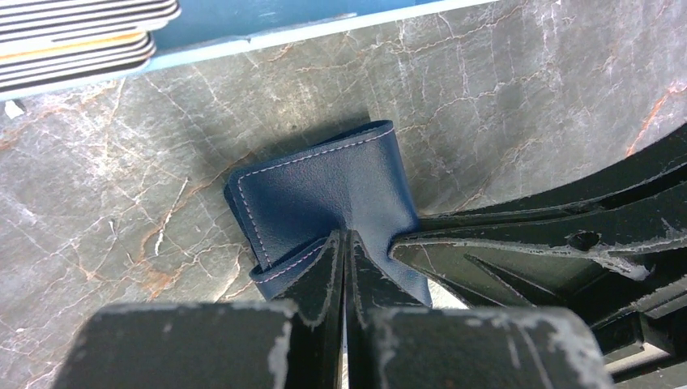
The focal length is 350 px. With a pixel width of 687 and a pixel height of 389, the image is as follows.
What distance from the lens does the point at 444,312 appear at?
3.4 centimetres

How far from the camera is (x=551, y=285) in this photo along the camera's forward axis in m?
0.144

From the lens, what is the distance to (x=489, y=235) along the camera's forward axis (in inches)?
5.56

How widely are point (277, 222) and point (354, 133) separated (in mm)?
52

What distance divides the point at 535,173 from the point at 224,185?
0.179 m

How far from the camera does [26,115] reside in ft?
0.375

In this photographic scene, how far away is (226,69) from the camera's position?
13.3cm

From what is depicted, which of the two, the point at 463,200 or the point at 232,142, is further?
the point at 463,200

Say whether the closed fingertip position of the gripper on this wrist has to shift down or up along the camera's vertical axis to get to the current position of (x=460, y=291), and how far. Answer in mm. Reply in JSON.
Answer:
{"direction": "down", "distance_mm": 26}

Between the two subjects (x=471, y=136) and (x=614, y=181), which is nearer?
(x=614, y=181)

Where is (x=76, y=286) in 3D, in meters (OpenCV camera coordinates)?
(-0.106, 0.035, 0.135)

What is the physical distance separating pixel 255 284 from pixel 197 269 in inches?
1.05

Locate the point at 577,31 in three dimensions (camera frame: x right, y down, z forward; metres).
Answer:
(0.127, -0.092, 0.193)

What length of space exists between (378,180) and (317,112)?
40 mm

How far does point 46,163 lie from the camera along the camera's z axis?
0.393ft

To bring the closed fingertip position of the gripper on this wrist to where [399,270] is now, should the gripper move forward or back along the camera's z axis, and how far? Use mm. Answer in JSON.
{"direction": "forward", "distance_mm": 23}

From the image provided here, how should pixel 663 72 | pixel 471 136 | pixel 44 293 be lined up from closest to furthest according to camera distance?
pixel 44 293 → pixel 471 136 → pixel 663 72

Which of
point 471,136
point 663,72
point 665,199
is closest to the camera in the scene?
point 665,199

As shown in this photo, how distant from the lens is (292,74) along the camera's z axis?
5.61 inches

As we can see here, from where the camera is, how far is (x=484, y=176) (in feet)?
0.650

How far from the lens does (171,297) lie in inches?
5.90

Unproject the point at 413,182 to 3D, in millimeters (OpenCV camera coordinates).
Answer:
(33, -7, 181)

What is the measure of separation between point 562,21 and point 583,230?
130 millimetres

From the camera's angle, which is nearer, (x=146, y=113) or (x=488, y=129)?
(x=146, y=113)

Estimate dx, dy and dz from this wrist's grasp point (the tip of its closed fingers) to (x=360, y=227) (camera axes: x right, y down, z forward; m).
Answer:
(0.007, -0.004, 0.008)

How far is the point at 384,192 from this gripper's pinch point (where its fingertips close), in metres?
0.028

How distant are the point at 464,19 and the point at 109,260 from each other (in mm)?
187
